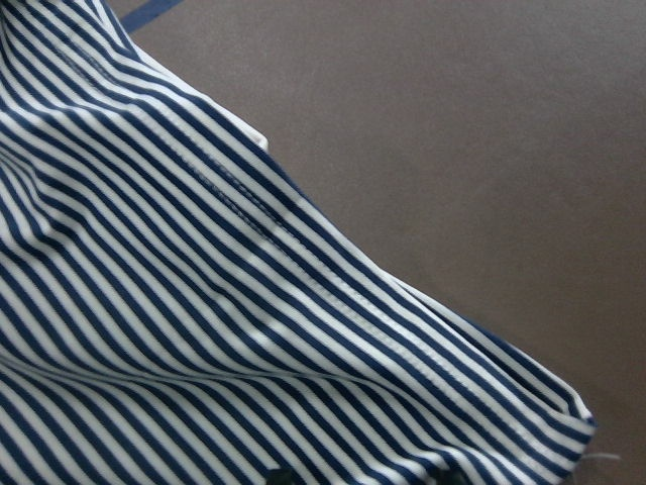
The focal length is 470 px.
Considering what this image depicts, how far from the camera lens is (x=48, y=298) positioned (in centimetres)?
16.2

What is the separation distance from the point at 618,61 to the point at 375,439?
0.186 metres

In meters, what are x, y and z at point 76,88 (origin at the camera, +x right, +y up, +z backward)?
(-0.097, 0.059, -0.181)

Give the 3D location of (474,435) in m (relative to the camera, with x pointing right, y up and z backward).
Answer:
(0.049, -0.064, -0.153)

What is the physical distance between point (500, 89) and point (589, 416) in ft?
0.430

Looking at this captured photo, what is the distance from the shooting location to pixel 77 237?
0.554 feet

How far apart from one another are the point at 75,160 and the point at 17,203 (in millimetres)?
28

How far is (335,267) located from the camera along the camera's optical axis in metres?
0.164

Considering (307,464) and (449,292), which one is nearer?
(307,464)

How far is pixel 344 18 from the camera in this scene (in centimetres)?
21.1

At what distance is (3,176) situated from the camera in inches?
6.96

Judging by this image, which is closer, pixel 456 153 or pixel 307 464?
pixel 307 464

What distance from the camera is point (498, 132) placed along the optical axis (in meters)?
0.193

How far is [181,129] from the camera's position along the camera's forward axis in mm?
168

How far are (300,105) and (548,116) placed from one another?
0.341 feet

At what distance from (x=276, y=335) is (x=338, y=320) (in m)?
0.022

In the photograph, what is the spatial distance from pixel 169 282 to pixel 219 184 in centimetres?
3.9

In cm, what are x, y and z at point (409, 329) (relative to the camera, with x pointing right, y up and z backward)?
(2.9, -3.0, -15.9)

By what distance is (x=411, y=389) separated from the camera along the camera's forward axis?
6.05 inches

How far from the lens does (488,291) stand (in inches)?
6.85
